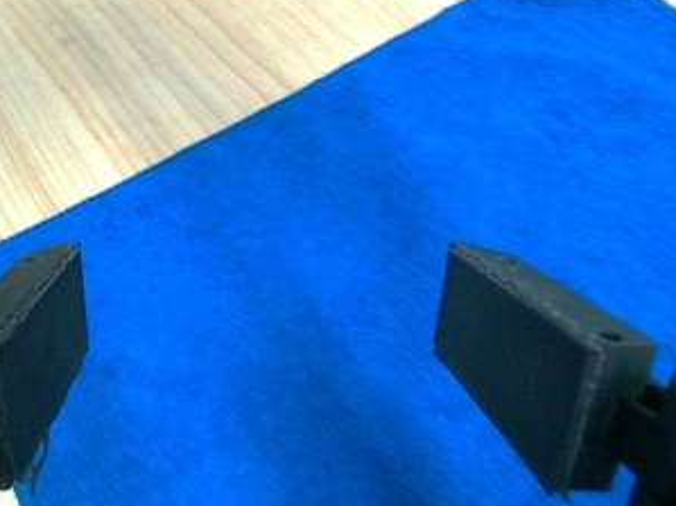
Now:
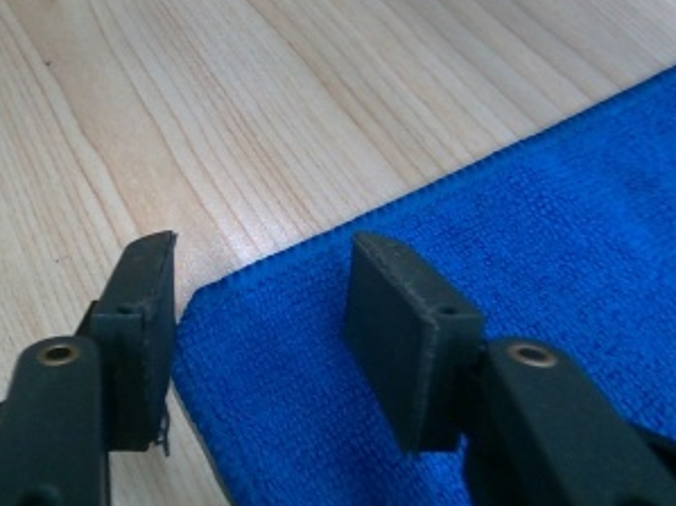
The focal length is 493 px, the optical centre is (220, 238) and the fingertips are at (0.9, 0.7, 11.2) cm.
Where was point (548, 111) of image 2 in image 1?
[235, 116]
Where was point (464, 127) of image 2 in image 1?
[173, 134]
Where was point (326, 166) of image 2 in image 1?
[71, 171]
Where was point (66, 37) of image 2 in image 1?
out of view
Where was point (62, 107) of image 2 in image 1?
out of view
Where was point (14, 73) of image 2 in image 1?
out of view
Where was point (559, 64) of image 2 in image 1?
[252, 81]
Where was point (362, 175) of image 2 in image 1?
[94, 174]
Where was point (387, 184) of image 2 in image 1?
[110, 178]
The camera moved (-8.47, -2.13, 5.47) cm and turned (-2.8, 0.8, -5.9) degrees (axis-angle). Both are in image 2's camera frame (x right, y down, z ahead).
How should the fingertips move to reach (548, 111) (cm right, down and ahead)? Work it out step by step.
In image 1: (235, 116)
Lens distortion: small
Corrected for the turn = (235, 116) rotated by (2.8, -0.8, 5.9) degrees = (242, 92)
Shift in x = 242 - 548 = -306 px
Pixels from centre = 242 - 220 = 22 px
Depth = (focal length * move right - pixels from centre * move ahead) / shift = (493 * (-8.47) - 22 * 5.47) / (-306) = (-4175.71 - 120.34) / (-306) = -4296.05 / (-306) = 14.0 cm
Right of the camera = (x - centre x) * depth / focal length = (548 - 220) * 14.0 / 493 = 9.3 cm
Down from the camera = (y - centre y) * depth / focal length = (111 - 238) * 14.0 / 493 = -3.6 cm
Offset = (right, down, depth) - fingertips = (9.3, -3.6, 14.0) - (0.9, 0.7, 11.2) = (8.4, -4.3, 2.8) cm
Between the fingers? no
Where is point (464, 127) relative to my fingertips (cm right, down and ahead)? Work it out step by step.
In image 1: (173, 134)
Lens distortion: small
Corrected for the turn = (173, 134) rotated by (2.8, -0.8, 5.9) degrees = (178, 104)
Shift in x = 178 - 464 = -286 px
Pixels from centre = 178 - 220 = -42 px
Depth = (focal length * move right - pixels from centre * move ahead) / shift = (493 * (-8.47) - (-42) * 5.47) / (-286) = (-4175.71 - (-229.74)) / (-286) = -3945.97 / (-286) = 13.8 cm
Right of the camera = (x - centre x) * depth / focal length = (464 - 220) * 13.8 / 493 = 6.8 cm
Down from the camera = (y - centre y) * depth / focal length = (127 - 238) * 13.8 / 493 = -3.1 cm
Offset = (right, down, depth) - fingertips = (6.8, -3.1, 13.8) - (0.9, 0.7, 11.2) = (5.9, -3.8, 2.6) cm
Between the fingers? no
